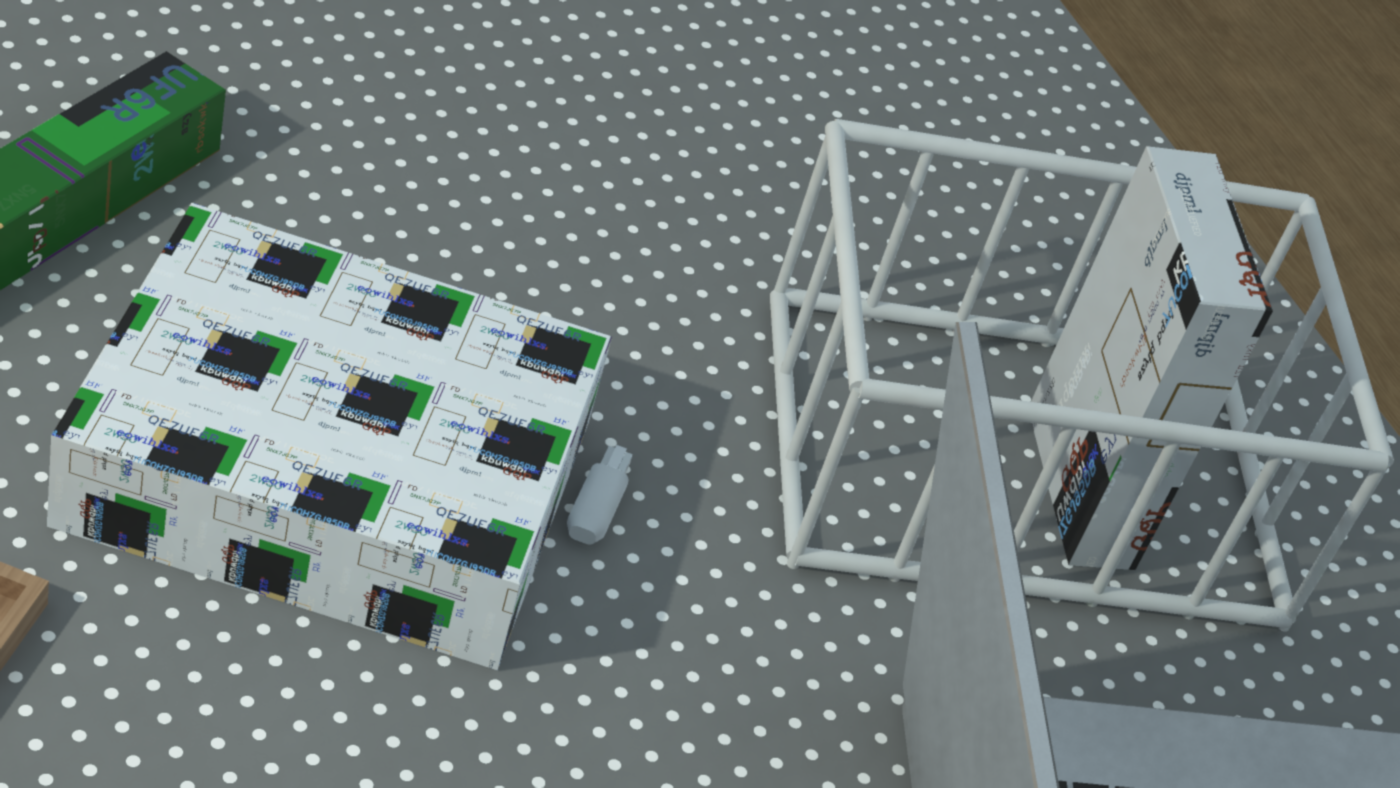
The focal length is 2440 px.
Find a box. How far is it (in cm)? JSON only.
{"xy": [329, 434], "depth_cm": 102.4}
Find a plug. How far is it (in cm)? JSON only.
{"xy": [599, 496], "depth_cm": 109.6}
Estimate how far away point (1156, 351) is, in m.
1.068
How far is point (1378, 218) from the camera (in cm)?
290.9
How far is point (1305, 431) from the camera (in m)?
1.253
